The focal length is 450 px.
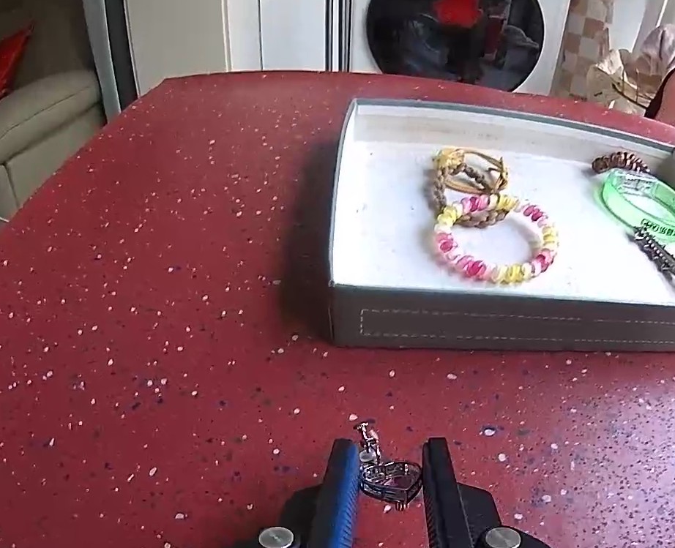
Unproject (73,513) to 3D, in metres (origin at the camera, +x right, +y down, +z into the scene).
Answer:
(-0.107, 0.087, 0.137)

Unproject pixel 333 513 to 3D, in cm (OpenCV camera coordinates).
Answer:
(-0.2, 4.5, 7.7)

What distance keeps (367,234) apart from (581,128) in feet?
0.708

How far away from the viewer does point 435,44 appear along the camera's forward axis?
3.733ft

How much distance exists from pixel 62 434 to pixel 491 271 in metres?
0.218

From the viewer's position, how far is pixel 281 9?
114.6 centimetres

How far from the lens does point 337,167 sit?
9.45 inches

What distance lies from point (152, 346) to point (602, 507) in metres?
0.205

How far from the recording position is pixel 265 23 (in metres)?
1.175

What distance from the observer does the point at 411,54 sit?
1.169 metres

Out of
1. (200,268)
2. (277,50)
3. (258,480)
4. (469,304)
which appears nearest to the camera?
(258,480)

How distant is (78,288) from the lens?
0.764ft

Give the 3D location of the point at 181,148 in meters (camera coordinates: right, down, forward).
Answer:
(-0.132, -0.107, 0.356)

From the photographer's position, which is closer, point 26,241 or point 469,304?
point 469,304

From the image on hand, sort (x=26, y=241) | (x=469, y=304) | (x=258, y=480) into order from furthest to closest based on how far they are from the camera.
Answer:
1. (x=26, y=241)
2. (x=469, y=304)
3. (x=258, y=480)

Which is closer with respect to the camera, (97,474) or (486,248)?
(97,474)

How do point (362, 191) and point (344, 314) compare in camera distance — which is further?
point (362, 191)

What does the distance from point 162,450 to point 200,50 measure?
1.040 metres

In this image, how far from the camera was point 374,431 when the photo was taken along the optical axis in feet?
0.537

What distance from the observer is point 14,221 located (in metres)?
0.300

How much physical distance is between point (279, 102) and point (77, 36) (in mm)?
1047

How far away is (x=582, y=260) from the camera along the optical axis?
231 mm

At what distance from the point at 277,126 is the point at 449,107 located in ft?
0.481
